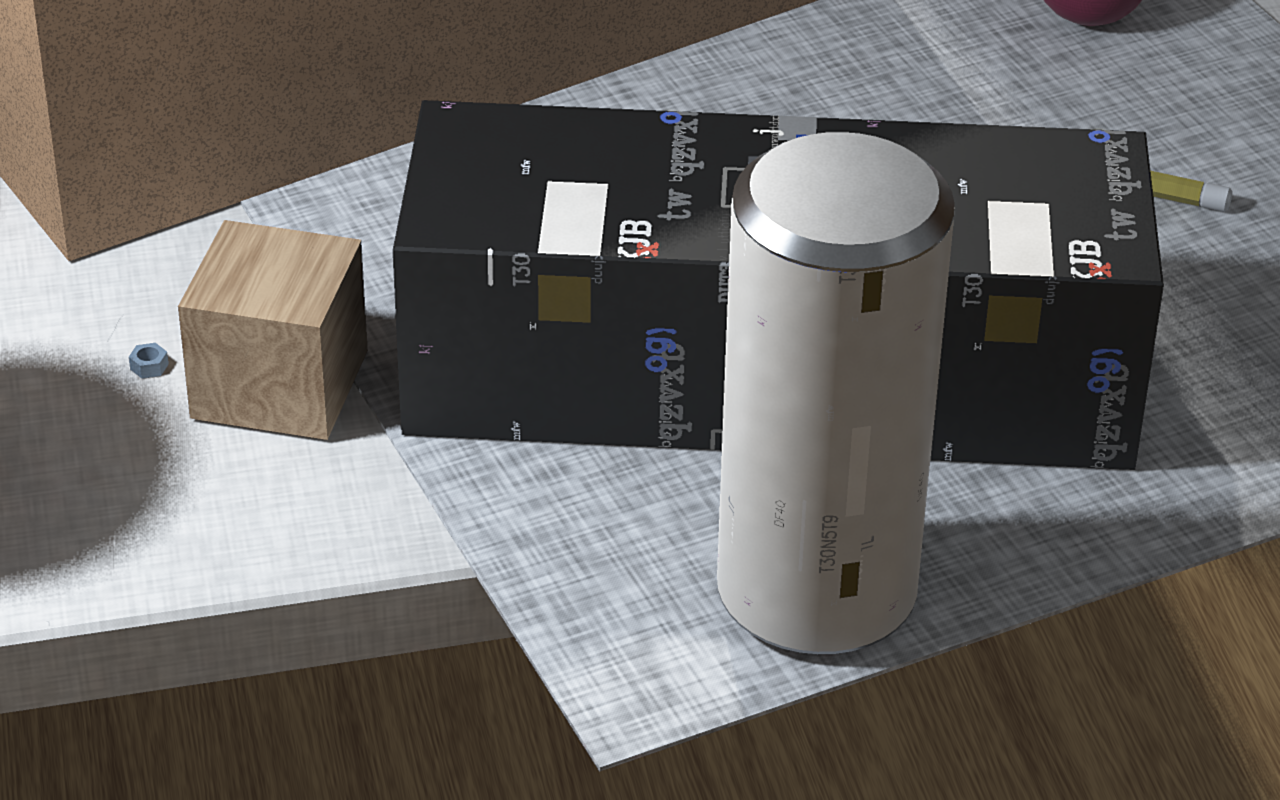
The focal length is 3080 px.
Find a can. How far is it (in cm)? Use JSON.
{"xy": [830, 388], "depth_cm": 73.9}
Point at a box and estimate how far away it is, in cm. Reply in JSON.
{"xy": [627, 278], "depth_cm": 82.5}
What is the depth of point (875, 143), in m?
0.747
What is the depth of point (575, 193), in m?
0.843
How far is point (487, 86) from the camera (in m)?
0.979
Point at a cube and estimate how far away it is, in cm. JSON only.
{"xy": [274, 329], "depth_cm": 84.3}
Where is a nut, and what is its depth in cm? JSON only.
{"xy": [148, 360], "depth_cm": 89.3}
